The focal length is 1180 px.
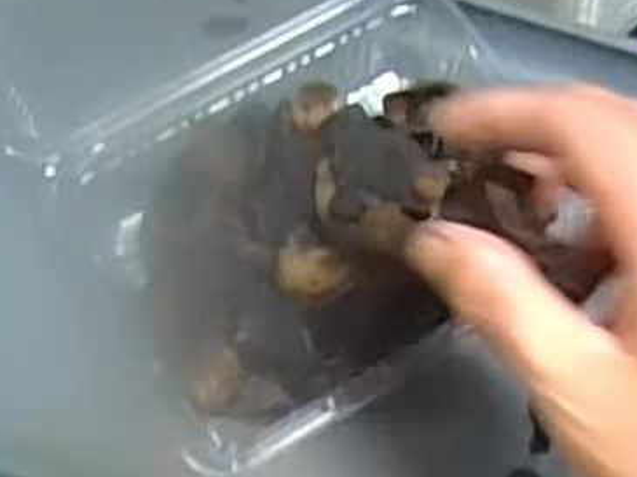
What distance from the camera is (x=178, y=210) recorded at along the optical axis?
1.365 ft

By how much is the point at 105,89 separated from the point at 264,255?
0.357 ft

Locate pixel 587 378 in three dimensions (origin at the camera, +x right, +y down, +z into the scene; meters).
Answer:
(0.061, 0.032, 0.270)

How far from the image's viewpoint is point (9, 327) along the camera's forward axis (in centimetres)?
44.8

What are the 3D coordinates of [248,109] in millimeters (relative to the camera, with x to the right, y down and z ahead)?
(-25, -47, 426)

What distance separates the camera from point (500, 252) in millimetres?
287

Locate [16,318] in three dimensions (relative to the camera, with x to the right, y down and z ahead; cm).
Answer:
(-11.6, 3.1, 44.8)

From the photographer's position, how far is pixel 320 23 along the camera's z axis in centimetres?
44.7

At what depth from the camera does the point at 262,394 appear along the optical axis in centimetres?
39.9

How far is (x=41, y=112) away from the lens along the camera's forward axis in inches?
18.12

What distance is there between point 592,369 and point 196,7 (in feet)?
0.894

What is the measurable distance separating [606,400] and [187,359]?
0.173m

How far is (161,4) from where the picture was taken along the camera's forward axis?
1.591ft

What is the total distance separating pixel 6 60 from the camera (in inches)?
18.40

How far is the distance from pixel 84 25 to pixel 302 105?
0.339 ft

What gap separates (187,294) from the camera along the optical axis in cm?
40.8

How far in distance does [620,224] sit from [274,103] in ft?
0.615
